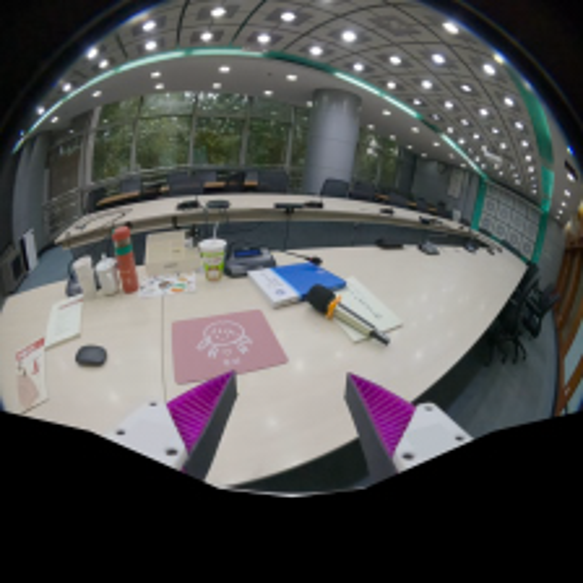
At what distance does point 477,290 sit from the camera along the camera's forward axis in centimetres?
101.8

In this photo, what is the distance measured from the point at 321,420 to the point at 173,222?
1.784 metres

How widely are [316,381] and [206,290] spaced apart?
45.8cm

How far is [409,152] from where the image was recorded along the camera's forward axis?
7338 millimetres

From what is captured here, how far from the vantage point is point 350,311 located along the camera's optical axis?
0.618 m

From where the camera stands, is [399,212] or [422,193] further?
[422,193]

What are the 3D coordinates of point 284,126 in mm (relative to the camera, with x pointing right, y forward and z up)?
(-181, 4854, 4344)

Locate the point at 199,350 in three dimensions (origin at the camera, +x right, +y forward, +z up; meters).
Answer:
(-0.217, 0.490, -0.139)

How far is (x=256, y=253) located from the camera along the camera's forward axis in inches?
35.04

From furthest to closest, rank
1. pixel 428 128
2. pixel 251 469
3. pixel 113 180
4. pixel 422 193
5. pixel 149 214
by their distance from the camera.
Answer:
pixel 422 193
pixel 428 128
pixel 113 180
pixel 149 214
pixel 251 469

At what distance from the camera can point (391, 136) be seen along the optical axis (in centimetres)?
589.1

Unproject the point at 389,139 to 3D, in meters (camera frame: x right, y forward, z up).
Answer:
(3.534, 6.326, 5.508)

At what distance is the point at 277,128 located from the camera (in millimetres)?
4822

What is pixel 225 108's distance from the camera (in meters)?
3.880

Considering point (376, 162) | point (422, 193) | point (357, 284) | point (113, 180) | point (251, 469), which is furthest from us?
point (422, 193)

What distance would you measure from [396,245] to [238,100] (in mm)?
5353

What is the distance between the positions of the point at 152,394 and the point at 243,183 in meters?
3.148

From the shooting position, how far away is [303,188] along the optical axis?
4.429 m

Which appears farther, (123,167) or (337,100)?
(123,167)

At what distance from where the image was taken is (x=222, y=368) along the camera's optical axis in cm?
45.9

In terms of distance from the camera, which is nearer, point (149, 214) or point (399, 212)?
point (149, 214)

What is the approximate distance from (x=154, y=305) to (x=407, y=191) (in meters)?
10.886

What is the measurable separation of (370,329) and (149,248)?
2.723 ft
